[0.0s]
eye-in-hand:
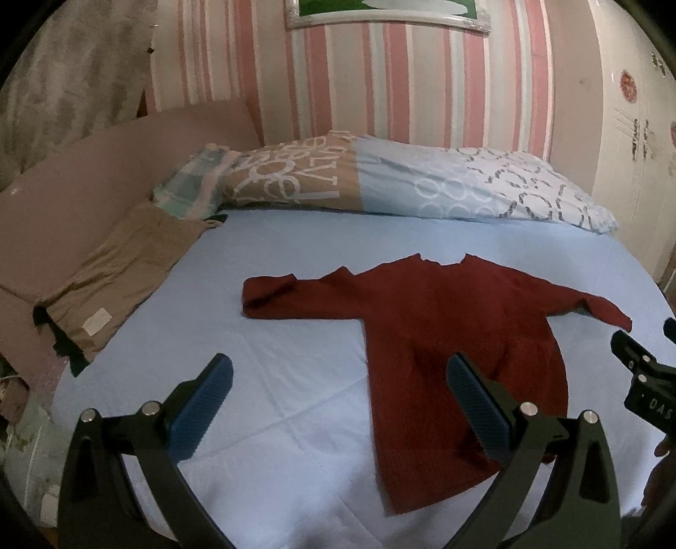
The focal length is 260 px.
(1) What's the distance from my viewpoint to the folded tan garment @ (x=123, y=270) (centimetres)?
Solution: About 59.4 centimetres
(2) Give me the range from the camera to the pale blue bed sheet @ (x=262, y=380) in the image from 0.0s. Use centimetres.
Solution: About 39.5 centimetres
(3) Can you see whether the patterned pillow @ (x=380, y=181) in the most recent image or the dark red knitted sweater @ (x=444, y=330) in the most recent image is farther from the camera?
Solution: The patterned pillow
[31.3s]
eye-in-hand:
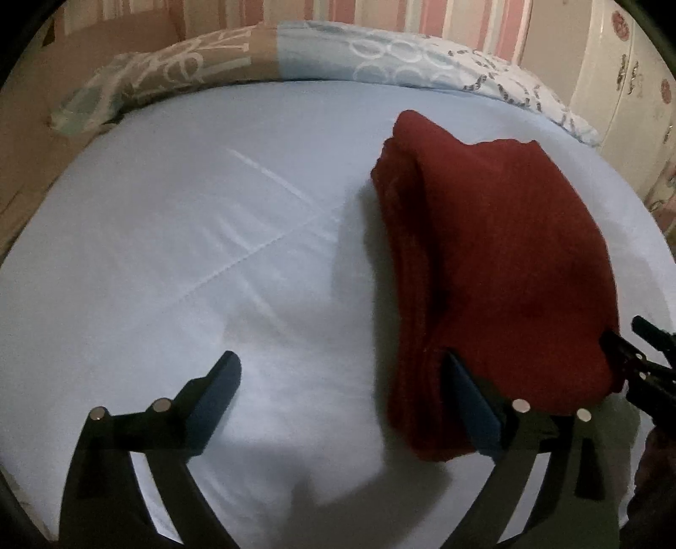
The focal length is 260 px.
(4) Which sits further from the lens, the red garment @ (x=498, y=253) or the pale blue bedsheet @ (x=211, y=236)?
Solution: The pale blue bedsheet
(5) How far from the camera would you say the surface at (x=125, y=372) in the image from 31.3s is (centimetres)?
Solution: About 12.4 centimetres
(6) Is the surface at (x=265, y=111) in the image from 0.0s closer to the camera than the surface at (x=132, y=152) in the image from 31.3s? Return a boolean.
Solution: False
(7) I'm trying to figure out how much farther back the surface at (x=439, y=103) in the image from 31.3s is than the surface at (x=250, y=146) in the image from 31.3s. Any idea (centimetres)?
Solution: About 17.8 centimetres
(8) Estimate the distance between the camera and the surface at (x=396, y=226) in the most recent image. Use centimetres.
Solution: About 17.7 centimetres
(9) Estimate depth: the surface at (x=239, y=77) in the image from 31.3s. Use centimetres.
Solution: About 51.6 centimetres
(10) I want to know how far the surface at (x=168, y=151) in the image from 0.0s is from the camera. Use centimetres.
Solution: About 93.3 centimetres
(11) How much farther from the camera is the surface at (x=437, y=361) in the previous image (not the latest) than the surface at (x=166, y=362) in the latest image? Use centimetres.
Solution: 25.6 centimetres
